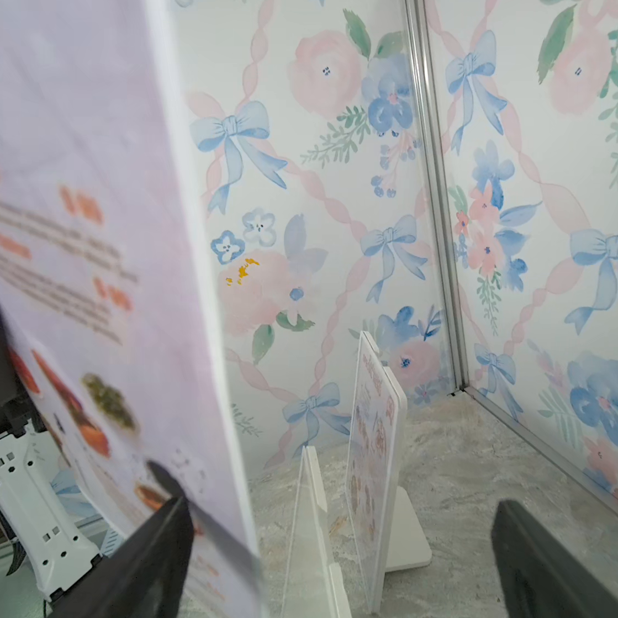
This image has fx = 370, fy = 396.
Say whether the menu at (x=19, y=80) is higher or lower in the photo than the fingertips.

higher

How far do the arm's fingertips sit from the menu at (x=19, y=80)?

10.4 cm

